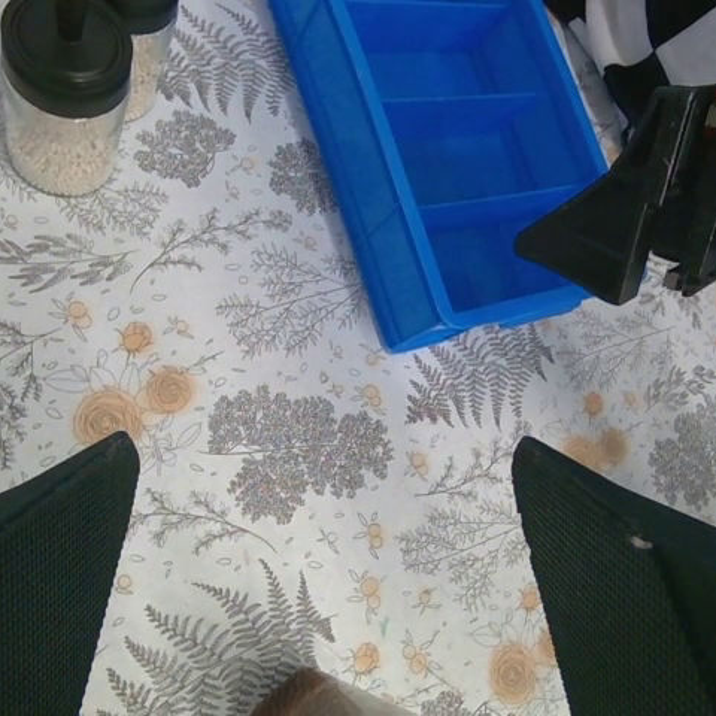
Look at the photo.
Horizontally, the bottle at (61, 38) is offset from the gripper to the left.
In this image, the depth of the bottle at (61, 38) is roughly 309 millimetres.
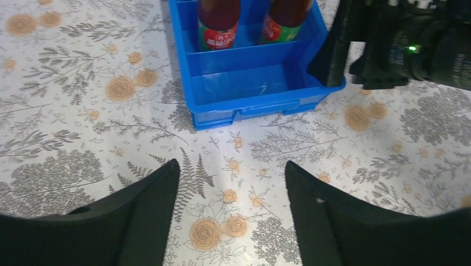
Horizontally, the sauce bottle at (218, 11) is offset from the gripper to the left.
In this image, the depth of the sauce bottle at (218, 11) is roughly 272 millimetres.
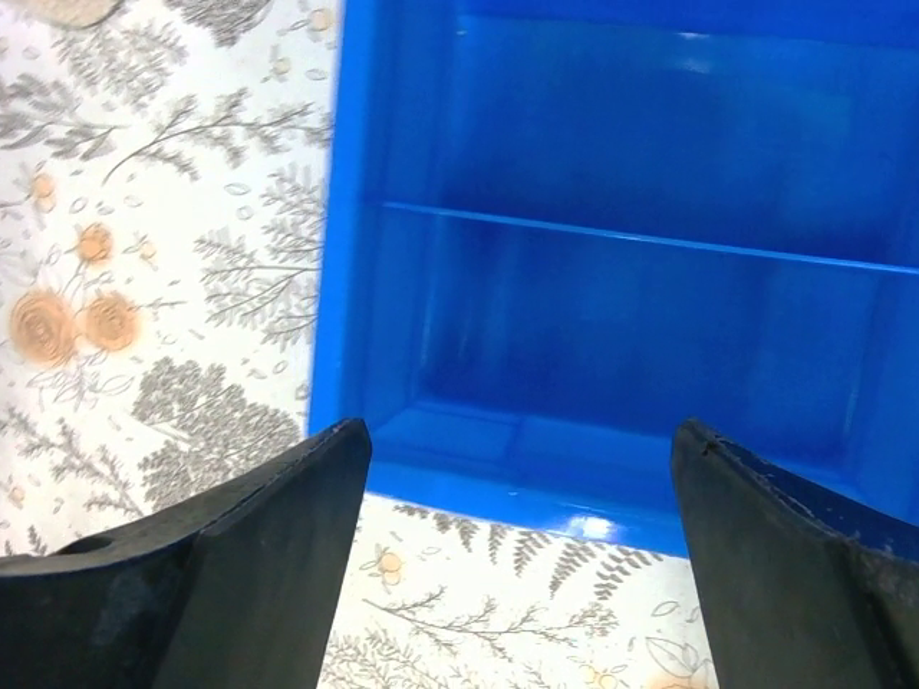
Horizontally, the blue divided tray at (694, 208) is offset from the gripper to the right.
In this image, the depth of the blue divided tray at (694, 208) is roughly 246 millimetres.
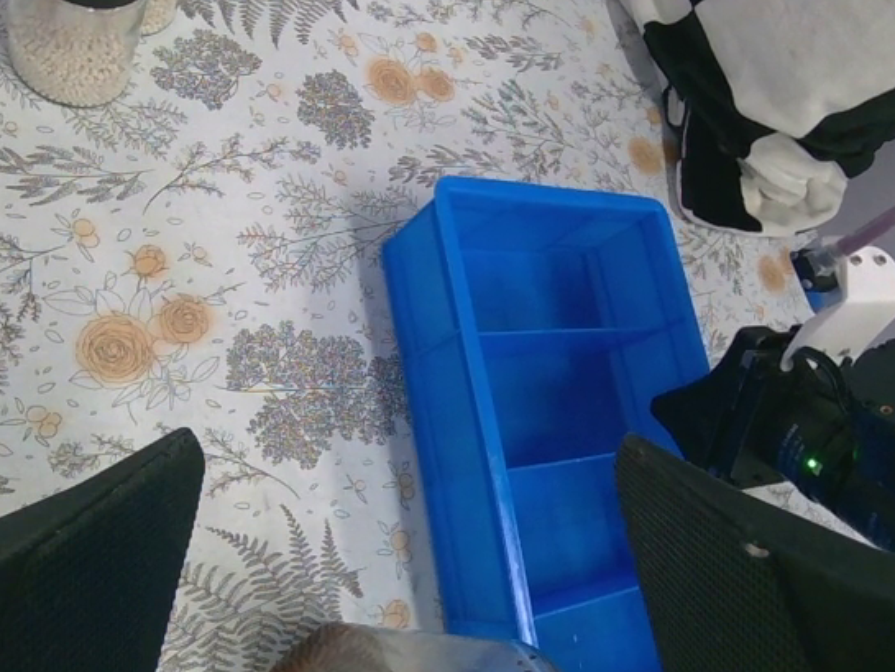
Horizontally, the bottle at (76, 9) is offset from the gripper to the left.
In this image, the depth of the blue divided tray at (554, 378) is roughly 517 millimetres.
